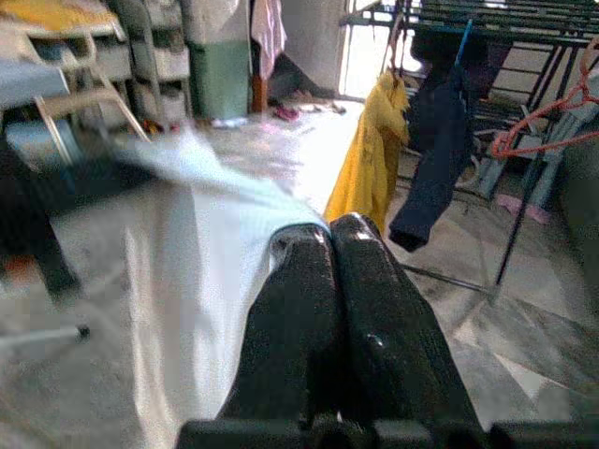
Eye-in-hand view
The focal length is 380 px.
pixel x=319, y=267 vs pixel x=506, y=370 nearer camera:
pixel x=319, y=267
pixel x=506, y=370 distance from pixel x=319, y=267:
117.3 centimeters
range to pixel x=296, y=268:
6.7 centimeters
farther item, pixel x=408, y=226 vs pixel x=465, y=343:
pixel x=465, y=343
